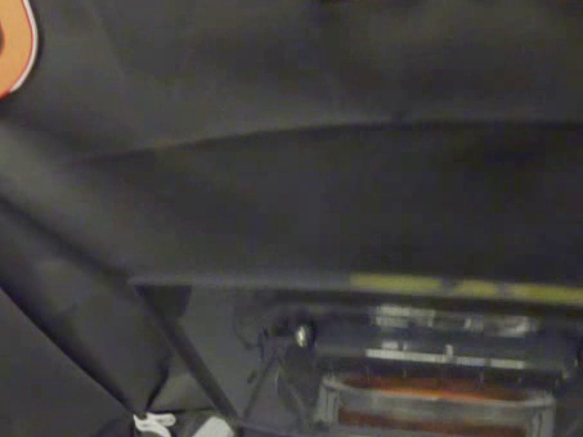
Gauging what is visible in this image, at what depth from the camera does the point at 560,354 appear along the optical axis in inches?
6.09

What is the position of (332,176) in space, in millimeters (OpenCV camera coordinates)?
(48, -58, 497)

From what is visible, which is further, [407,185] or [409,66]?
[407,185]

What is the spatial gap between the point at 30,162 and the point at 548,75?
0.756 metres

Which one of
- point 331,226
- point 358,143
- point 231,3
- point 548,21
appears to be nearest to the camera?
point 548,21

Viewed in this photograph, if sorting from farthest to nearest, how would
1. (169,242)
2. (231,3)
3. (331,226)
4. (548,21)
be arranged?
(169,242)
(331,226)
(231,3)
(548,21)

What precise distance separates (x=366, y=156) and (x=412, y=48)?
0.509 ft

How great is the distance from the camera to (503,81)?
36.1 centimetres

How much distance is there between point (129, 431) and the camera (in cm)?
109.3

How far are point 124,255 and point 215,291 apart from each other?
572mm

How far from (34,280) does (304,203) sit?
0.698m

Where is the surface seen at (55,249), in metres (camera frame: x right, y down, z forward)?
(-0.493, 0.051, 0.765)

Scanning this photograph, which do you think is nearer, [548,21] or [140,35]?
[548,21]

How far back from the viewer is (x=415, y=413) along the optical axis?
0.722 feet

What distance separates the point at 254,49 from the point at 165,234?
36.8cm

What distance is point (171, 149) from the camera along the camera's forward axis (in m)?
0.532

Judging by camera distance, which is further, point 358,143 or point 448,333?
point 358,143

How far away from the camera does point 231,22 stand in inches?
15.66

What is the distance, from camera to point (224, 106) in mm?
471

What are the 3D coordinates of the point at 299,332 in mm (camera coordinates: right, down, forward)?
(3, 65, 202)

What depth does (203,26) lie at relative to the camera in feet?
1.335

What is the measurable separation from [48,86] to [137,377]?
92.4 centimetres

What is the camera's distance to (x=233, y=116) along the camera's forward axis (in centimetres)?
47.7
